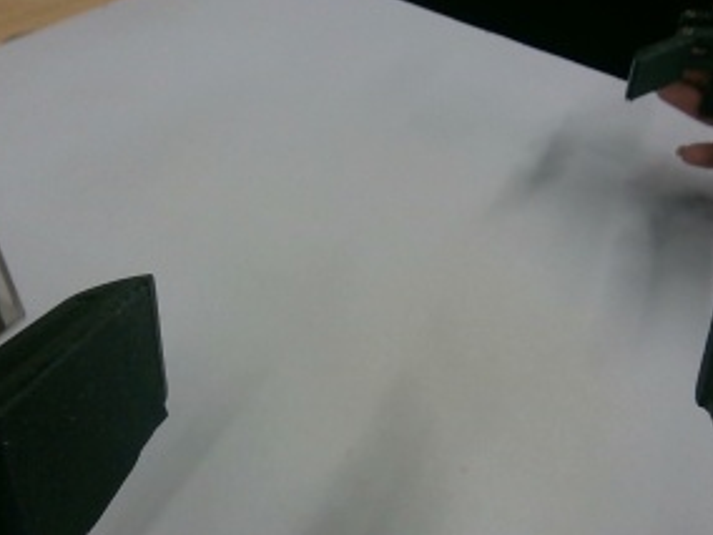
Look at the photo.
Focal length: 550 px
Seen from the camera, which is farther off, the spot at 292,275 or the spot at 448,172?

the spot at 448,172

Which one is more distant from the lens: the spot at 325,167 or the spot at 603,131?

the spot at 603,131

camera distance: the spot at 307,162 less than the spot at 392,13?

yes

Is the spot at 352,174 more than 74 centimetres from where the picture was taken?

no

